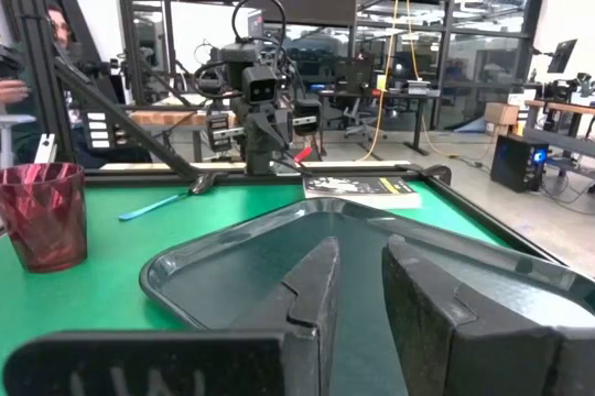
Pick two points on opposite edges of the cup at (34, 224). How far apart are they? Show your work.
Physical size ≈ 13.2 cm
Opposite edges: (32, 164), (37, 271)
Apparent size = √((37 − 32)² + (271 − 164)²) = 107 px
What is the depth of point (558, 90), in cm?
310.5
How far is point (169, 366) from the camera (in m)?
0.035
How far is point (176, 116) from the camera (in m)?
1.471
